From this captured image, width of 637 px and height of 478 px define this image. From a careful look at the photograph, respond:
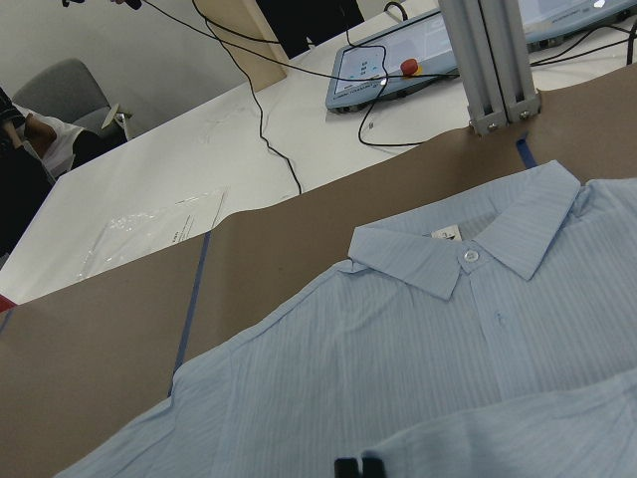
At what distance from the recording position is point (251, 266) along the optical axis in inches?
21.27

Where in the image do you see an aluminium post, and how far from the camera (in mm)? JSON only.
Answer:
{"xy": [488, 60], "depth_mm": 433}

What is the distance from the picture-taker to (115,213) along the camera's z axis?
1.057 meters

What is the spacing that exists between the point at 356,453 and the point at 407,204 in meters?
0.252

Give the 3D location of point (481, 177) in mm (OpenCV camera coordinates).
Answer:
(162, -60, 461)

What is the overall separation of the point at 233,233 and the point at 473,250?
31.5 cm

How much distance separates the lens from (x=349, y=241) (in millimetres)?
491

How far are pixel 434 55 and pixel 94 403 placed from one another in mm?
730

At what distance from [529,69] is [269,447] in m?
0.418

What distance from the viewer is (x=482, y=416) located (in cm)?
29.5

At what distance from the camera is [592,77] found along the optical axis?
629 mm

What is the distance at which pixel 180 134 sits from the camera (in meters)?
1.183

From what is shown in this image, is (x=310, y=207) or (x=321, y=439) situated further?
(x=310, y=207)

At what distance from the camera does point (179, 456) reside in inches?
16.18

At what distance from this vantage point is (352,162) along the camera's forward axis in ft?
2.514

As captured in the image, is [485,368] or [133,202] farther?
[133,202]

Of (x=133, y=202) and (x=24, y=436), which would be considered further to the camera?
(x=133, y=202)

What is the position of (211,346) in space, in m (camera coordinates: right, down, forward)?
(-0.114, 0.115, 0.487)
